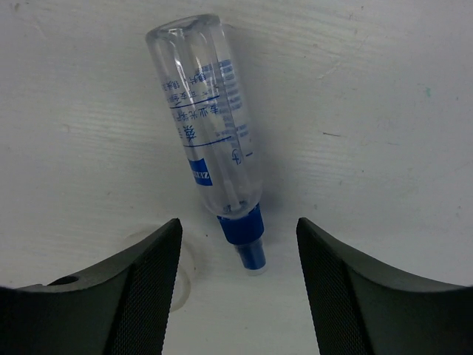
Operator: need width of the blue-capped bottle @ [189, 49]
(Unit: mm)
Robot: Around 31 mm.
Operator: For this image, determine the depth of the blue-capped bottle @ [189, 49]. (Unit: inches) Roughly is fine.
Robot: Around 4 in.
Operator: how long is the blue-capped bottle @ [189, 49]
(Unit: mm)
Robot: Around 130 mm.
